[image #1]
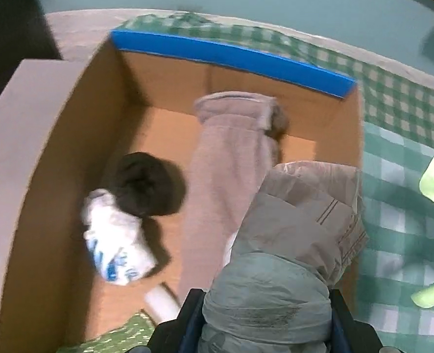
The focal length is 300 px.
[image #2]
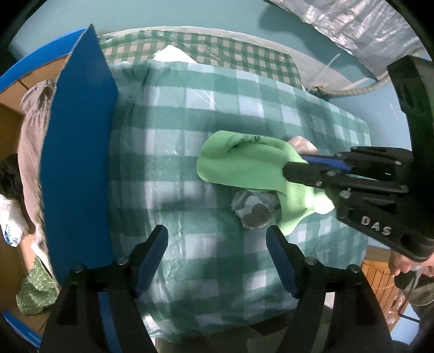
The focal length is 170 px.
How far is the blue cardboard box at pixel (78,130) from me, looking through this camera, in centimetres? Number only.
8.4
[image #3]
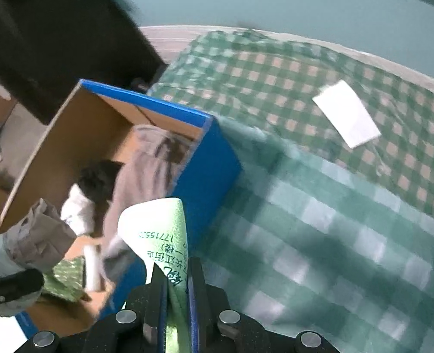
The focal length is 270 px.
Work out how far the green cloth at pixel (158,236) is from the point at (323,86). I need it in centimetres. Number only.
73.1
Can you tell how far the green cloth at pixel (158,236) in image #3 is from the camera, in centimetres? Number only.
11.3
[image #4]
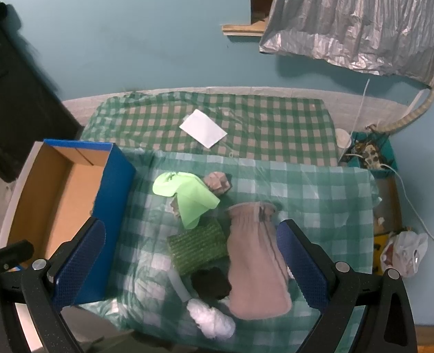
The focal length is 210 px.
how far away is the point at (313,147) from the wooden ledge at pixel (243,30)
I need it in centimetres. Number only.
53.5
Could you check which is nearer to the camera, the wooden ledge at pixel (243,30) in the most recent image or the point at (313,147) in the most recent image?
wooden ledge at pixel (243,30) in the most recent image
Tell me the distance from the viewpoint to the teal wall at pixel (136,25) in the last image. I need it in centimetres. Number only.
61.1
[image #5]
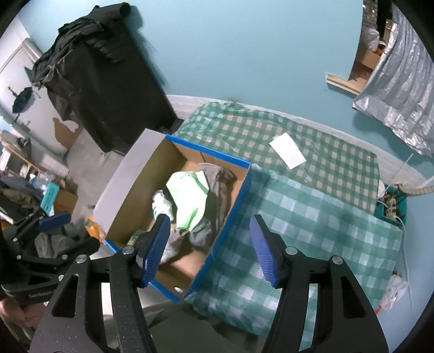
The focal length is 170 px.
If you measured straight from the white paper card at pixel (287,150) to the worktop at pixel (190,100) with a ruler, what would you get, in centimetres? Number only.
72.7
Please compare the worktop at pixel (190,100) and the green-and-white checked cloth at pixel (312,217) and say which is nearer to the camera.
green-and-white checked cloth
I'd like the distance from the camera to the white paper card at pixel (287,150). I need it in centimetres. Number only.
77.1
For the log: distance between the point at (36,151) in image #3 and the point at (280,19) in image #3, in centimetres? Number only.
74.9
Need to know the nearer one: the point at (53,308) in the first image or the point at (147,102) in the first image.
point at (53,308) in the first image
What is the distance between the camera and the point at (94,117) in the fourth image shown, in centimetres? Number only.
96.5
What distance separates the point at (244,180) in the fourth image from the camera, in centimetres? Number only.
43.2
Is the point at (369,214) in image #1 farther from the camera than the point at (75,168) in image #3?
No.
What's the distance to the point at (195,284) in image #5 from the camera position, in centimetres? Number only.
28.7
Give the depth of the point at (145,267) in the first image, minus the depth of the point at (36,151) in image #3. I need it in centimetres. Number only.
-6.4
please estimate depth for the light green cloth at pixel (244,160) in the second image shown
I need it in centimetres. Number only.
15.4
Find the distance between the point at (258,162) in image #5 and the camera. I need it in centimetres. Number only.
80.7
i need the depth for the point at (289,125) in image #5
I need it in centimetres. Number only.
80.8
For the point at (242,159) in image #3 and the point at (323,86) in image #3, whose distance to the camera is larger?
point at (323,86) in image #3
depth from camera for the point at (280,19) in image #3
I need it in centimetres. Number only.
70.1
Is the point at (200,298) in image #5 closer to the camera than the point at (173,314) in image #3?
No.
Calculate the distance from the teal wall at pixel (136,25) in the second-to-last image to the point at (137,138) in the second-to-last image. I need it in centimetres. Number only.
50.4
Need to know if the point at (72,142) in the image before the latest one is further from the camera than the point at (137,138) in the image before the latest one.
No.
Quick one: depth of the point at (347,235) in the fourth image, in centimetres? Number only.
36.5
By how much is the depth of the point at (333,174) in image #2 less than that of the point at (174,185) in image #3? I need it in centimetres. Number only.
11.2
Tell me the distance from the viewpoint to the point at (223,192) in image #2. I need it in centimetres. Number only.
18.8
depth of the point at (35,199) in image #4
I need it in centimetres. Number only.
36.1
